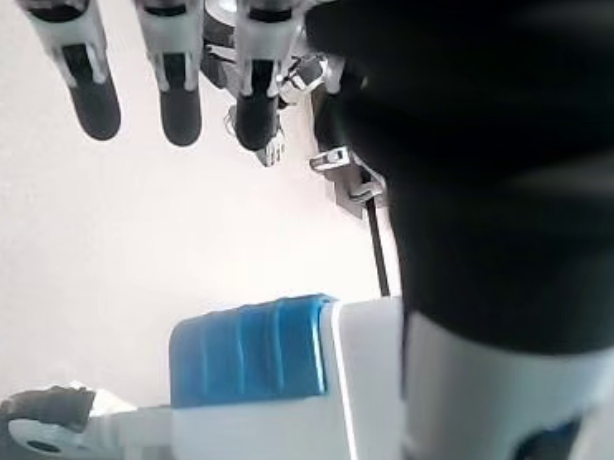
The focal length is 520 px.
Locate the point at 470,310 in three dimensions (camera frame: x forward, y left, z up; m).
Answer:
(0.078, -0.023, -0.012)

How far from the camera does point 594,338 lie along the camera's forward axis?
0.251ft

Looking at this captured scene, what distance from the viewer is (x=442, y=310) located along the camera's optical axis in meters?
0.081

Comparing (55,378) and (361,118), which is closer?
(361,118)

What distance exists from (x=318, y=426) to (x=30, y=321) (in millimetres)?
488

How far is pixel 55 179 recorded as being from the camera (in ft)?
2.369

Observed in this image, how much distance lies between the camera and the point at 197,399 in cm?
32.1

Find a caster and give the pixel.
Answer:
(45, 417)

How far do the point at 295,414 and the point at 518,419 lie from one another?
0.225 m

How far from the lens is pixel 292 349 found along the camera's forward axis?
1.003 feet

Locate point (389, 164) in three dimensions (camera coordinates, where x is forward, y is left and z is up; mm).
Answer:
(74, -11, 8)

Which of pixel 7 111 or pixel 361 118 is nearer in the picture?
pixel 361 118

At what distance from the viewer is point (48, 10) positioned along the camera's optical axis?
0.120m

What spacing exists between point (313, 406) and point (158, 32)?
211 millimetres

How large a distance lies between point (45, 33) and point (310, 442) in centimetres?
23.7

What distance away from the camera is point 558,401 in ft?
0.272

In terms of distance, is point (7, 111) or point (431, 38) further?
point (7, 111)

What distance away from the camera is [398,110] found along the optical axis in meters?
0.071

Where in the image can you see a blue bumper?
[247,354]
